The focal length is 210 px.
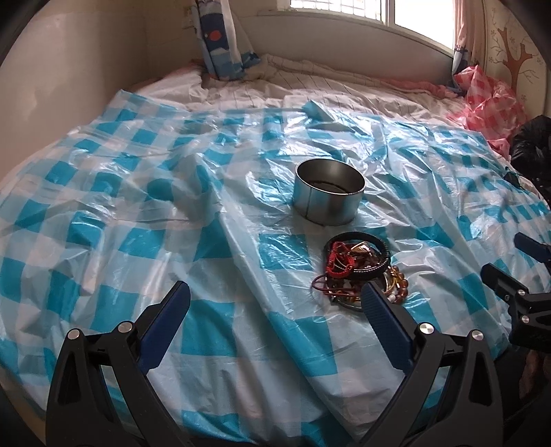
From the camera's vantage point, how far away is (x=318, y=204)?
0.261 metres

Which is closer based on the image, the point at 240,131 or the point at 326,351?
the point at 326,351

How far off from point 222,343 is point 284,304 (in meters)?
0.066

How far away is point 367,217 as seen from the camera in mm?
283

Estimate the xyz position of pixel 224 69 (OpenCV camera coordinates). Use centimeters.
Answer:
(-22.6, -70.1, 76.0)

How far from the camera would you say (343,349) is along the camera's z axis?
0.486ft

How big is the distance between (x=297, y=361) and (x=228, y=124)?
55.7 centimetres

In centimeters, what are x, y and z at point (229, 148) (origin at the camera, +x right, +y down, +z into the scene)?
(-9.5, -16.3, 42.9)

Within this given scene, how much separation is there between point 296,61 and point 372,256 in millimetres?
1110

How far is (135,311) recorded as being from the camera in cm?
16.8

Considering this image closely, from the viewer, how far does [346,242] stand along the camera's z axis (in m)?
0.243

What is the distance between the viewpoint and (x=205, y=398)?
12.5cm

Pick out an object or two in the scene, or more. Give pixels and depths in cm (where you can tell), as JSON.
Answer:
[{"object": "wall", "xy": [69, 75]}, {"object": "round metal tin", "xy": [328, 191]}, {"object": "blue-checked plastic sheet", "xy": [144, 240], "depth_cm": 24.9}, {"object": "striped quilt", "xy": [330, 82], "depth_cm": 76.8}, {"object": "black bag", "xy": [531, 147]}]

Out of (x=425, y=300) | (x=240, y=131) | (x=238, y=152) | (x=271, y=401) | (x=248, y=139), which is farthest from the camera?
(x=240, y=131)

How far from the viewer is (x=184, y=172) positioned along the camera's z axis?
33.7 centimetres

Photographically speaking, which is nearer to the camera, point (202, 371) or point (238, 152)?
point (202, 371)

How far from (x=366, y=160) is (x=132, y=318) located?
17.83 inches

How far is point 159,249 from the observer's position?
246mm
